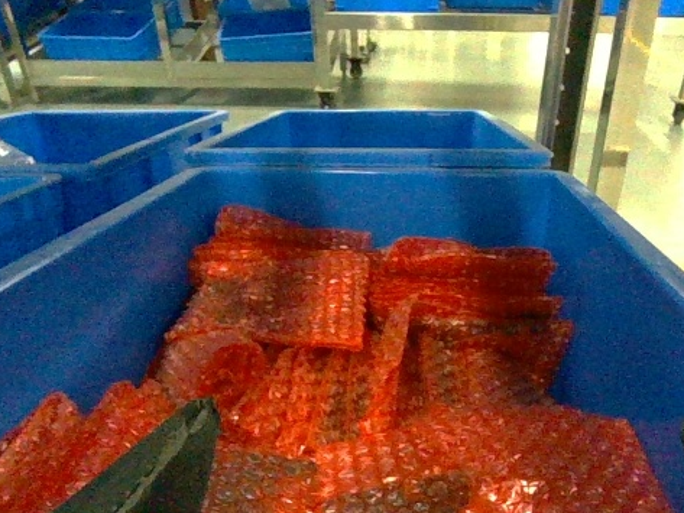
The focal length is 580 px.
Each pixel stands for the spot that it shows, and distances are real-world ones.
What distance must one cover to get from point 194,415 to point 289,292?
1.165 ft

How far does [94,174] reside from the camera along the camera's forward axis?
0.586 metres

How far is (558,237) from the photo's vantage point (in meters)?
0.486

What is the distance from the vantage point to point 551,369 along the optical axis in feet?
1.437

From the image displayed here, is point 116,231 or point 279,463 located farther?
point 116,231

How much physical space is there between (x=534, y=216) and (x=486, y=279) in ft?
0.384

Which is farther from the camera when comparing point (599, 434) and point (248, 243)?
point (248, 243)

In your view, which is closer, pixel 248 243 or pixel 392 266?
pixel 392 266

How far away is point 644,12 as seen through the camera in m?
0.699

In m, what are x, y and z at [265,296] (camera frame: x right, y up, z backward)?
(-0.057, -0.031, -0.446)

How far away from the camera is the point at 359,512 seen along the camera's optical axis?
9.62 inches

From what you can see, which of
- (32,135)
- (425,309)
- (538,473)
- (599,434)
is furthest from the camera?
(32,135)

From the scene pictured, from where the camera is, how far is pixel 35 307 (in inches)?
12.31

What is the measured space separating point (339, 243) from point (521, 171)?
0.186 m

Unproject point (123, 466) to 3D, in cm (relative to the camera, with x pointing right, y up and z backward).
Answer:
(-2.9, -2.8, -8.0)

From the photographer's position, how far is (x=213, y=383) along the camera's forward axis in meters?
0.343

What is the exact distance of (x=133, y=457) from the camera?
0.081 metres

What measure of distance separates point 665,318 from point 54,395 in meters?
0.317

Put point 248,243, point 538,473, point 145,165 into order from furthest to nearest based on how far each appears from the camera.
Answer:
point 145,165, point 248,243, point 538,473

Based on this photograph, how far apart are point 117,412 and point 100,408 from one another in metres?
0.012

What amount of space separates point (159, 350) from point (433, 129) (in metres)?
0.673

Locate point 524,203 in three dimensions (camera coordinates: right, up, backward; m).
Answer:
(0.172, 0.050, -0.533)

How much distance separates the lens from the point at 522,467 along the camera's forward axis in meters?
0.243
